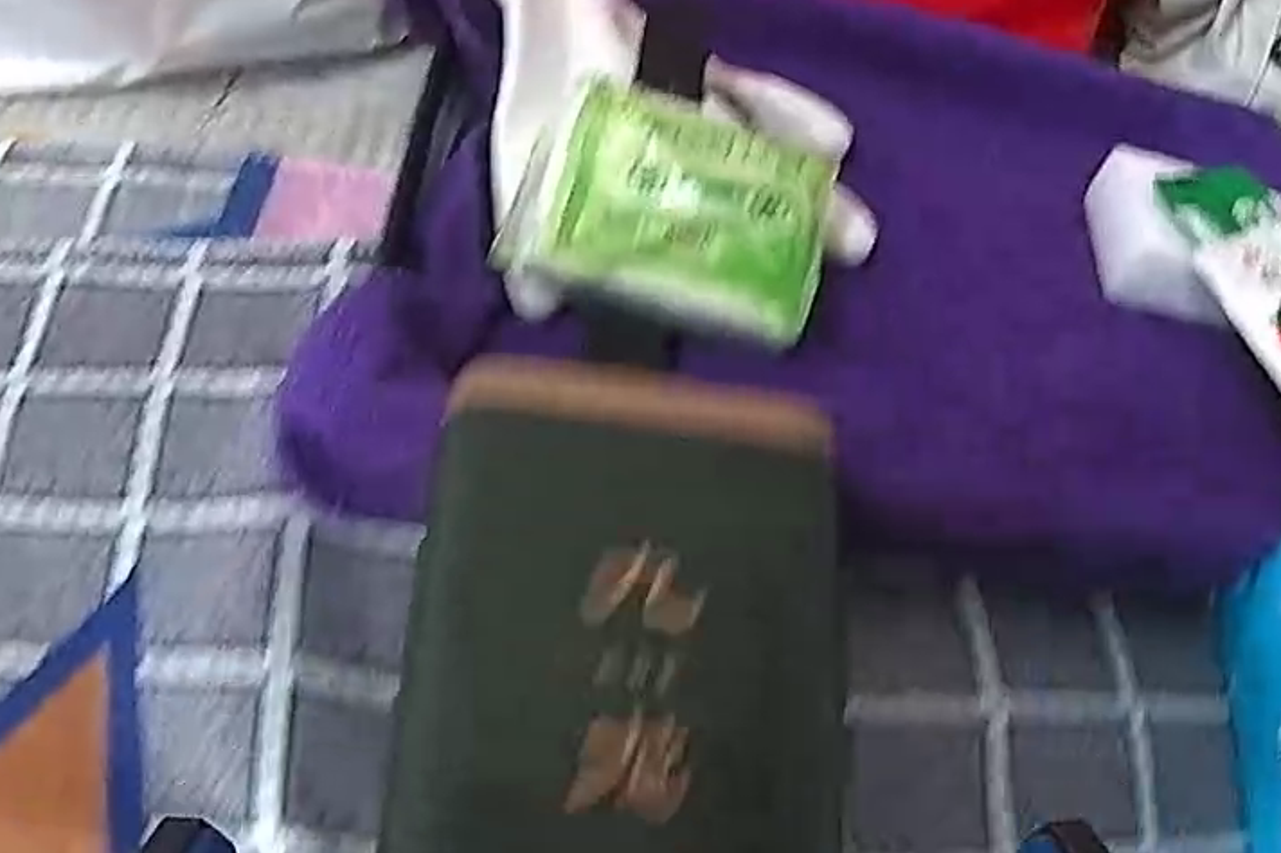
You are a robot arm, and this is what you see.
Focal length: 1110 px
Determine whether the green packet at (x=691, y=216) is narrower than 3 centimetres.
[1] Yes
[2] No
2
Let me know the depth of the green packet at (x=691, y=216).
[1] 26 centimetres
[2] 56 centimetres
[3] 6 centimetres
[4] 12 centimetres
1
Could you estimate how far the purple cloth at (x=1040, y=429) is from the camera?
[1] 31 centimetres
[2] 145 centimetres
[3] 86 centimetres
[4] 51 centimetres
1
